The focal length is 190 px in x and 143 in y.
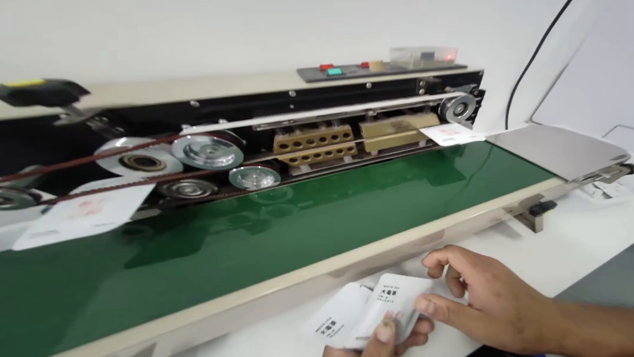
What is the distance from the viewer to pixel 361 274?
20.8 centimetres

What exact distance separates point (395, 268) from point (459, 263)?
5.30 inches

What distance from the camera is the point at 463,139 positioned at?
18.1 centimetres

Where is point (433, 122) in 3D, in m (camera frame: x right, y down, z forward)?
(0.151, -0.104, 0.225)

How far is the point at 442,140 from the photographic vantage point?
19.1 centimetres

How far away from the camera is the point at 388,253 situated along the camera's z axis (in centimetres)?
15.9

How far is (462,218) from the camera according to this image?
0.146 metres

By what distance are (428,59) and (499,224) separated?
38.0cm

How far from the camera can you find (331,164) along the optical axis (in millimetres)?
280

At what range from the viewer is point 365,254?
0.158m

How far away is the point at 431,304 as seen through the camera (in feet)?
0.432

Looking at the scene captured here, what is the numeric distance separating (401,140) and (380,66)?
0.132 m

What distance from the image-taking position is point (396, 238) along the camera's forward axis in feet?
0.521

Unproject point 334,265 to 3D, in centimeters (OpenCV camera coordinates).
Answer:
(1.3, 9.4, 15.8)

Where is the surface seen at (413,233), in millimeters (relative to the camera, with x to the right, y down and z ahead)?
(85, 69, 156)
